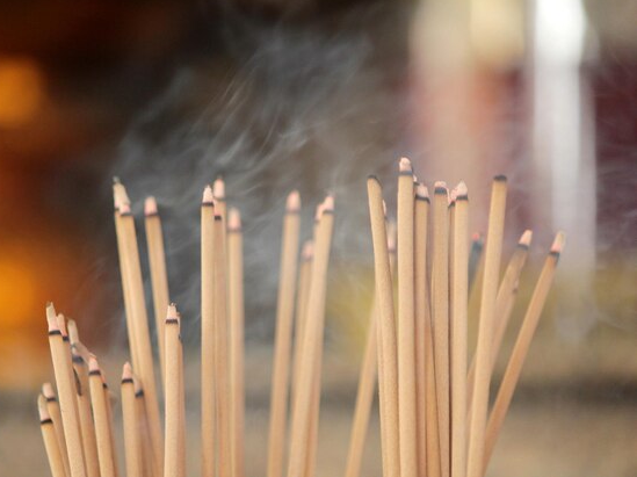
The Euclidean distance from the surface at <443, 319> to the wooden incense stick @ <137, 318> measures 9.0 cm.
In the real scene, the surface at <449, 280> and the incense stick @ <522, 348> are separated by 3.4 cm, point to point.
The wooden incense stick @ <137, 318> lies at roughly 42.6 cm from the camera.
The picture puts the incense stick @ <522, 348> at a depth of 41.9 cm.
